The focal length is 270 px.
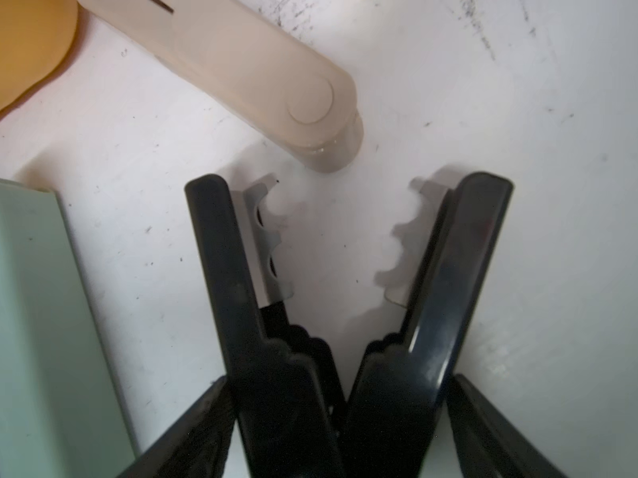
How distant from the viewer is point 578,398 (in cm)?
8.5

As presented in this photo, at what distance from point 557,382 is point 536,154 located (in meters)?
0.08

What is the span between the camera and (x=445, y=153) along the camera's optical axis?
102mm

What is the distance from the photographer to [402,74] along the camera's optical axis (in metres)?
0.11

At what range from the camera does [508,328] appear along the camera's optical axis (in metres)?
0.09

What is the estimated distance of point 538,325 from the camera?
90 millimetres

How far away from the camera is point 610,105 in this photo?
89 millimetres

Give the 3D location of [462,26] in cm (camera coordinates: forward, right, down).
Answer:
(10.5, 5.9, -8.2)

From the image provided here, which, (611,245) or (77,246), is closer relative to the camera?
(611,245)

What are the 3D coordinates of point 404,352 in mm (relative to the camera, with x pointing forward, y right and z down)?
(79, 26, 32)

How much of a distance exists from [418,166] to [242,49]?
0.08 meters

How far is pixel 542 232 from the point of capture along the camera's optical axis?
9.2 cm

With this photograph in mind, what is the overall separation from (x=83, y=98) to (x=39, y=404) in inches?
5.21

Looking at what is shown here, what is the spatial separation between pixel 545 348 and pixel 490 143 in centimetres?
7.3

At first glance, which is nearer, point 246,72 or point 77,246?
point 246,72

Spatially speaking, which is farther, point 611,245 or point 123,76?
point 123,76

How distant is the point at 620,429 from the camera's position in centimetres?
8.2

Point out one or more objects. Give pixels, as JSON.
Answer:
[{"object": "black pliers", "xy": [251, 297]}]
